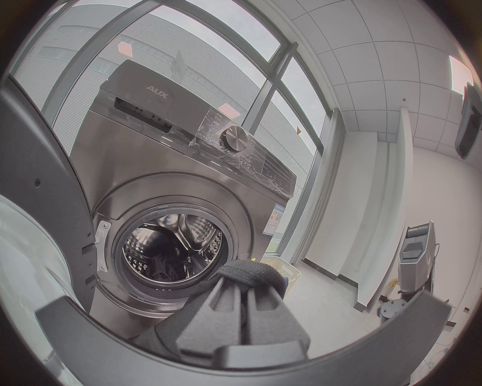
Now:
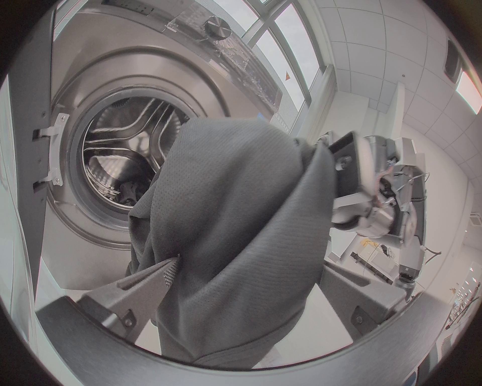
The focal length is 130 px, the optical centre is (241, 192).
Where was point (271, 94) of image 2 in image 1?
[286, 184]
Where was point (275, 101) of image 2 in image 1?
[290, 189]
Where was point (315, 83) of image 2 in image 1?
[324, 130]
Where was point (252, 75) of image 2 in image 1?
[268, 176]
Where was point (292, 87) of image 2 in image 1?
[304, 139]
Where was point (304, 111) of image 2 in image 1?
[317, 160]
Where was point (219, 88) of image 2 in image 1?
[239, 196]
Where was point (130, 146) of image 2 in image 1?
[160, 221]
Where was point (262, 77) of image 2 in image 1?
[278, 172]
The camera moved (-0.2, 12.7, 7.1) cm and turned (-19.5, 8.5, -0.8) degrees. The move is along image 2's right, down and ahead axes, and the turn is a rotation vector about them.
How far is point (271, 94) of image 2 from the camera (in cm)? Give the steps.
Match in image 1: (286, 184)
Lens distortion: too large to triangulate
Depth by eye: about 32.4 cm
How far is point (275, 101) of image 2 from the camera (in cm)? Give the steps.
Match in image 1: (290, 189)
Lens distortion: too large to triangulate
Depth by eye: about 34.7 cm
